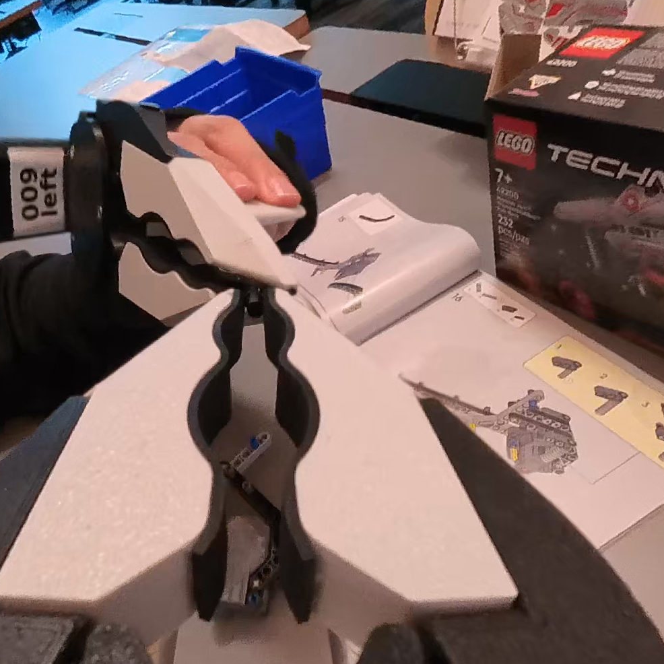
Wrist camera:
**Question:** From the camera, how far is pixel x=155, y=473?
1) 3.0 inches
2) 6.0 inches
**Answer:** 1

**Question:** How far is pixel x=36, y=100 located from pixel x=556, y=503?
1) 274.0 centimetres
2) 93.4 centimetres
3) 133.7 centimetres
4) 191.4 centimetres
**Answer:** 3

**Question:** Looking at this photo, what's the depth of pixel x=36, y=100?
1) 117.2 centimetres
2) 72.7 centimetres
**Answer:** 1

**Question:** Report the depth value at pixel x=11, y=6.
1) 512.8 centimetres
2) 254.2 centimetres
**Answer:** 2

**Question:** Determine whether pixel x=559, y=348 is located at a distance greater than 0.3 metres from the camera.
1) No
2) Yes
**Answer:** 2

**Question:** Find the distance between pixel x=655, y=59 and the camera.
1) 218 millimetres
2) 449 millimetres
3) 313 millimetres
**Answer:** 3

